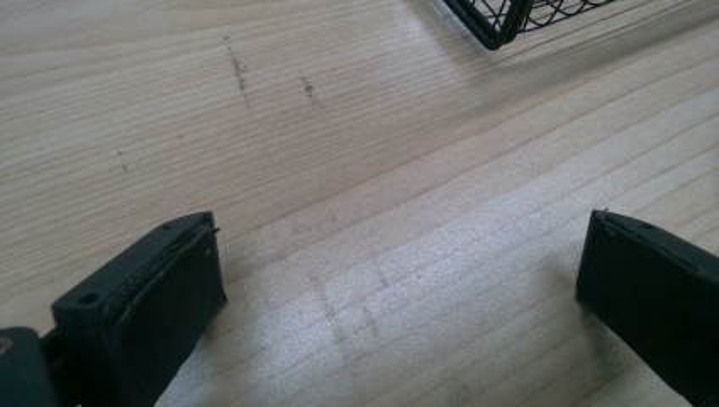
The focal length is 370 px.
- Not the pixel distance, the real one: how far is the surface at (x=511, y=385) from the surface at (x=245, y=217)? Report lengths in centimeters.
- 8.3 centimeters
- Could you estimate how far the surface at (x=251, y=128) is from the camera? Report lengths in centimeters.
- 12.3 centimeters
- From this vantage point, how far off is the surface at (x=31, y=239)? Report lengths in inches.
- 4.2 inches
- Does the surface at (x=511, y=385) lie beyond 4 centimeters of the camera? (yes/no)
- Yes
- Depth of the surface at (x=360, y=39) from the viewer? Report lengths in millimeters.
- 140 millimeters
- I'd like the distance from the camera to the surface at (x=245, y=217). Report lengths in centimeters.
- 10.9 centimeters
